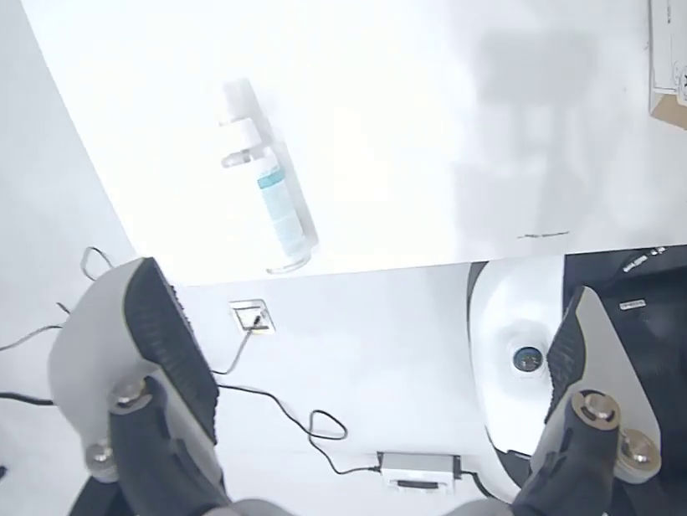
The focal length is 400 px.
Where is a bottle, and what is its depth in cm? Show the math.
Pixel: (243, 147)
Edge pixels: (231, 118), (296, 268)
Size in pixels = √((296 - 231)² + (268 - 118)²) = 163 px
True size ≈ 11.6 cm
Depth = focal length · true size / size in pixels = 400 · 11.6 / 163 = 28.5 cm
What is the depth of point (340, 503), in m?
1.516
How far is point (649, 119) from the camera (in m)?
0.253
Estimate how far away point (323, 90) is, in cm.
27.7
